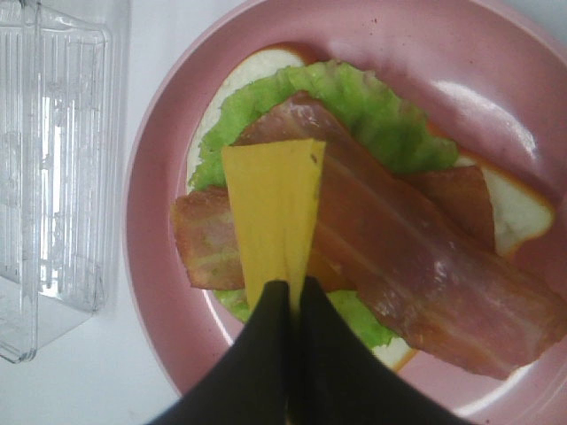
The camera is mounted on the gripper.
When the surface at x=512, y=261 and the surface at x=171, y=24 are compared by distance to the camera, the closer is the surface at x=512, y=261.
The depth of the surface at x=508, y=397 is 16.9cm.
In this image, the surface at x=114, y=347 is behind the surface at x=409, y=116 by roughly 12.1cm.
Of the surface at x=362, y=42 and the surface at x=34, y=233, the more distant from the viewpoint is the surface at x=34, y=233.
